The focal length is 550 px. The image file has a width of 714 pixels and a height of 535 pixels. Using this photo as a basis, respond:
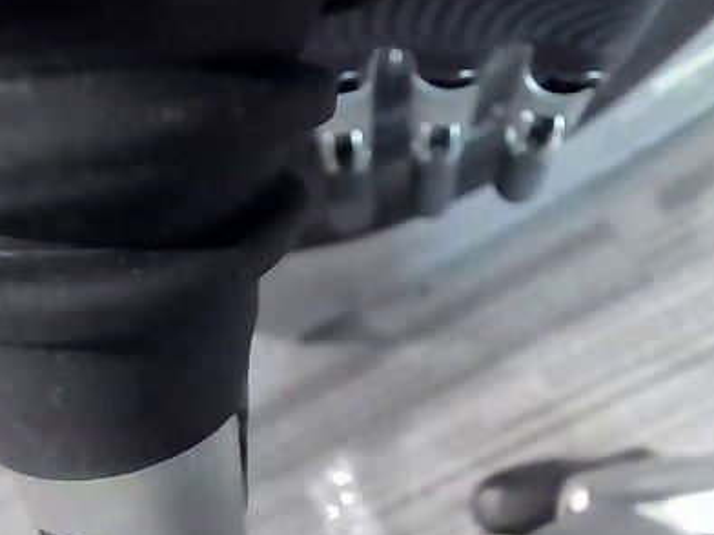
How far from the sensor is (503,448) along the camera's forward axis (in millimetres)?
556

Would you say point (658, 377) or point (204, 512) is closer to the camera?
point (204, 512)

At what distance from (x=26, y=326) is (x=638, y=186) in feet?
1.985

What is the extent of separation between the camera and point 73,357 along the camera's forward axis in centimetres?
6.5

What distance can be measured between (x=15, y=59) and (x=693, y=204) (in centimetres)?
61.9

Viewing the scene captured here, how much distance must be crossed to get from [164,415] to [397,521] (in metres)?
0.565

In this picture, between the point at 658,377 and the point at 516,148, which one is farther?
the point at 658,377

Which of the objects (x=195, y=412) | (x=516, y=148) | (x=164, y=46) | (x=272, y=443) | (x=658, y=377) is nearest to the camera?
(x=164, y=46)

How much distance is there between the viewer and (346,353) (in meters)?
0.629

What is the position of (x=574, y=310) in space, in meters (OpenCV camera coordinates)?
(0.227, 0.045, 0.558)

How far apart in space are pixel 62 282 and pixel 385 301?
57.3 cm

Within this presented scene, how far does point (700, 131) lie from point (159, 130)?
2.088 feet

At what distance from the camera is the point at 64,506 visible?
7.8 cm

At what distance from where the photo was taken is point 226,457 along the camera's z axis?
0.284 ft

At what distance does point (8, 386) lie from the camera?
69mm

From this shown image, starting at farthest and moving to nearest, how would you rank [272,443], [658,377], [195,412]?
[272,443]
[658,377]
[195,412]

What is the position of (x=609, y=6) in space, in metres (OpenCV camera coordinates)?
(0.039, -0.041, 0.084)

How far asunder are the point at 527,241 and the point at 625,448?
23.1 centimetres

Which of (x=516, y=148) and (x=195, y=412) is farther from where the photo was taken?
(x=516, y=148)

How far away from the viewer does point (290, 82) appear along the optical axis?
5.4 centimetres

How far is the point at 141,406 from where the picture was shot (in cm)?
7.2

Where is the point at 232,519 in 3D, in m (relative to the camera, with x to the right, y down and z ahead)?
(-0.020, 0.041, 0.092)

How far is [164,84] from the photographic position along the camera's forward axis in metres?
0.047
